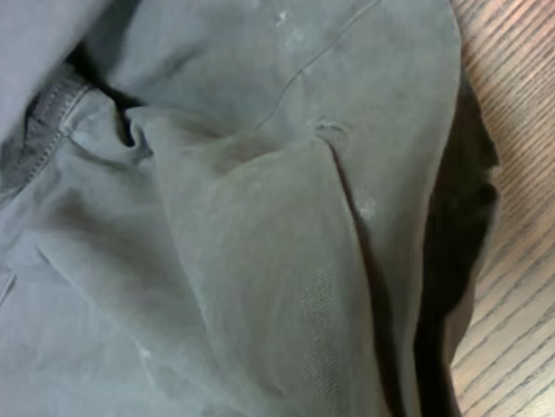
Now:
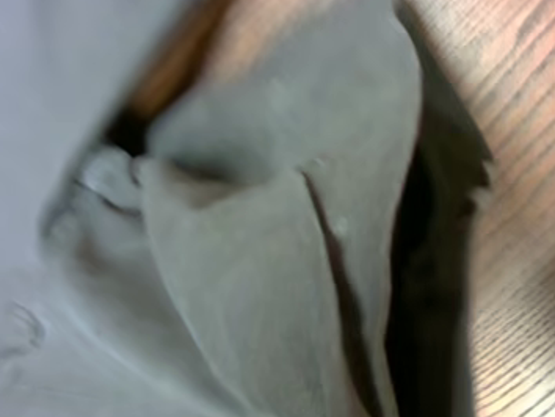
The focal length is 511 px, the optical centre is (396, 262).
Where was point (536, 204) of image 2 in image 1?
out of view
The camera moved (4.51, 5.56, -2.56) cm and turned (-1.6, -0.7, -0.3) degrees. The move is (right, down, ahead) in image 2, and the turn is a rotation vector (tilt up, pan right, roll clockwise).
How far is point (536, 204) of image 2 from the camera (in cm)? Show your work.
Match in image 1: out of view, so can't triangulate
Depth ≈ 27.2 cm
